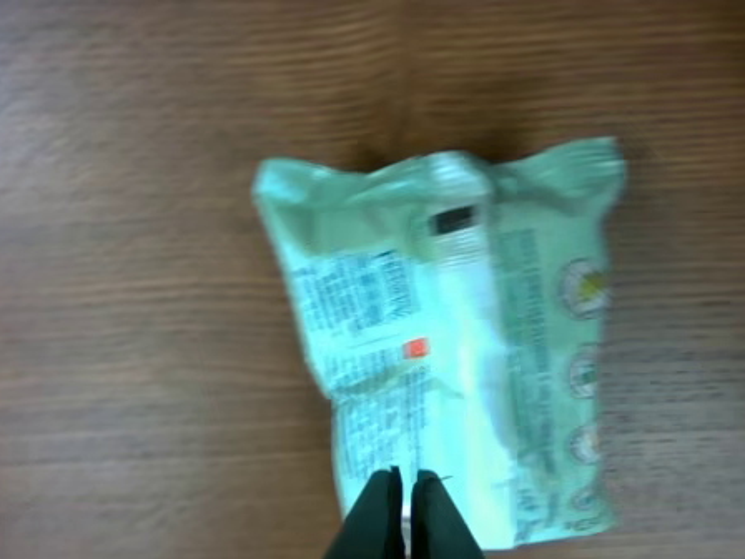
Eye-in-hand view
Distance, please: fingertips to the crinkled mint-green packet seen at column 441, row 250. No need to be exact. Spell it out.
Answer:
Two inches.
